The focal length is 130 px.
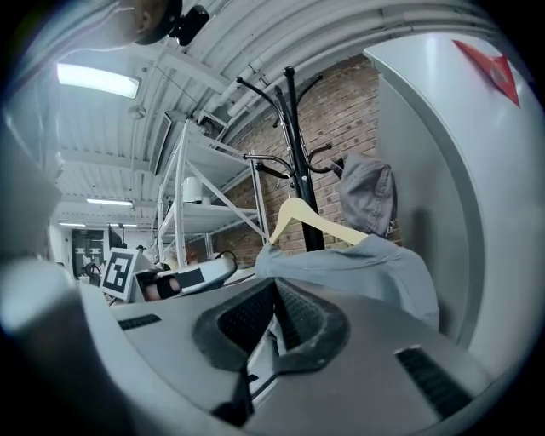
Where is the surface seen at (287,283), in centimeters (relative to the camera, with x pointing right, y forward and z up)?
(1.1, 9.4, -5.3)

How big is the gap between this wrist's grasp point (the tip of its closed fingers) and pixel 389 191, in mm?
263

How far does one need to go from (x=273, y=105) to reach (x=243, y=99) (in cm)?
101.4

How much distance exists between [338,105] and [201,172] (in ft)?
4.068

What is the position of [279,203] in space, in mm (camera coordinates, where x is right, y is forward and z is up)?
(46, 1006, 101)

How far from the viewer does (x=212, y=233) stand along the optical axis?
1.547m

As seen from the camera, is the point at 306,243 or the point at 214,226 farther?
the point at 214,226

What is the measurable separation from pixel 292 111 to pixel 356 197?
22.9 cm

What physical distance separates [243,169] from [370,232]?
115.0 centimetres

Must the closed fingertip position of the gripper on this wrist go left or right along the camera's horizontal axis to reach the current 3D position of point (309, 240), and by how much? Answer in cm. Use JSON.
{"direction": "right", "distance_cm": 10.4}

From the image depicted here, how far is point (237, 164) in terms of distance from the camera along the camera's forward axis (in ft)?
3.449

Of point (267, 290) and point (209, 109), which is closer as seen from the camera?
point (267, 290)

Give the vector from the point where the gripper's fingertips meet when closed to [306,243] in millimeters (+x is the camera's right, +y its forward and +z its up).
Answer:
(98, 246, -24)

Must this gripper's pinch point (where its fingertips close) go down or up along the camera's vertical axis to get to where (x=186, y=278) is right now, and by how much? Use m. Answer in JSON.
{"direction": "down", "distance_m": 0.021}

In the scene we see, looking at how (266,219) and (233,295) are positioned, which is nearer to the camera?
(233,295)

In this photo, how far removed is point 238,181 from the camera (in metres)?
1.292

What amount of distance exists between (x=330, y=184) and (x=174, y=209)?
87.8 centimetres

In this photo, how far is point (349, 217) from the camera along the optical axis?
0.741 feet

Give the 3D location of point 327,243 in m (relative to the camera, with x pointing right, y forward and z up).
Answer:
(0.338, 0.770, -0.177)

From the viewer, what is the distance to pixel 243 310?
0.066 m

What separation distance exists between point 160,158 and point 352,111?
8.119ft

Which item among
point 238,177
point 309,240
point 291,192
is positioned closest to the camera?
point 309,240

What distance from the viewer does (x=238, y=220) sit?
118.5 centimetres

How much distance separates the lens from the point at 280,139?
1.025 m

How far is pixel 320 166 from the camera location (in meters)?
0.811

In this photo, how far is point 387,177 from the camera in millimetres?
194

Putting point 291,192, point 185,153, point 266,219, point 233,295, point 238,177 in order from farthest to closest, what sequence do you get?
point 238,177
point 266,219
point 291,192
point 185,153
point 233,295
